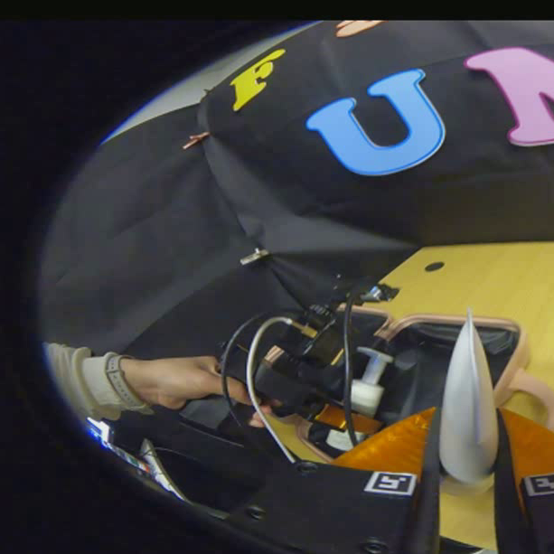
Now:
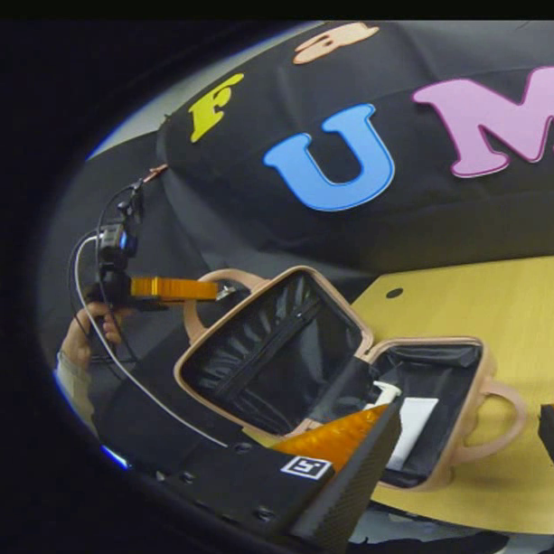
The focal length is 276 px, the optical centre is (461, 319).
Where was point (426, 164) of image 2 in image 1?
[479, 129]
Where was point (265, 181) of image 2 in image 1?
[307, 145]
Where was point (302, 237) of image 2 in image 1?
[342, 202]
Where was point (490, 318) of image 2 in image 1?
[536, 302]
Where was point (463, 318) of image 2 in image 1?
[505, 299]
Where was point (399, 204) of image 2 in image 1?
[447, 170]
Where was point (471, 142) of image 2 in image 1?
[531, 109]
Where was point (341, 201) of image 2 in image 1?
[385, 165]
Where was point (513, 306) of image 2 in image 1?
out of view
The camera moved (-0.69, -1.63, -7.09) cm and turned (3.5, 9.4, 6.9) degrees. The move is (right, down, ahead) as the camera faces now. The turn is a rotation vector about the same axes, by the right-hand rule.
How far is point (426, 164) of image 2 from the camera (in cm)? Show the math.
In image 1: (479, 129)
Lens distortion: too large to triangulate
Depth by eye ≈ 53.5 cm
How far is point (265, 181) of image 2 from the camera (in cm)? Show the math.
In image 1: (307, 145)
Lens distortion: too large to triangulate
Depth by eye ≈ 47.2 cm
